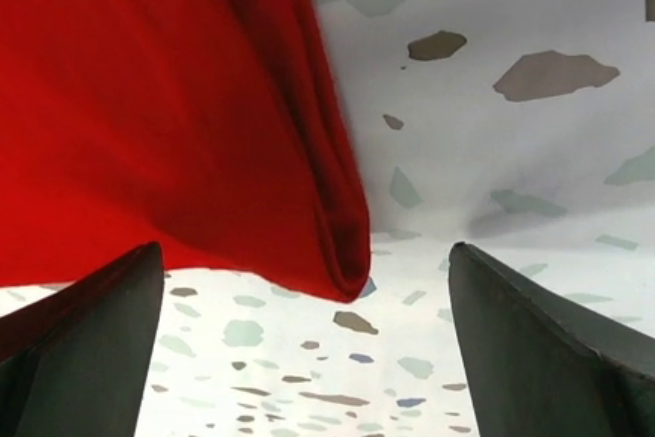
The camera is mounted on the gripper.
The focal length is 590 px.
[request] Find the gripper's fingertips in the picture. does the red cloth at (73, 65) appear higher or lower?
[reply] The red cloth at (73, 65) is higher in the picture.
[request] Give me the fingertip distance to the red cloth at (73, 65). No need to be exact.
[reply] About 7 cm from the red cloth at (73, 65).
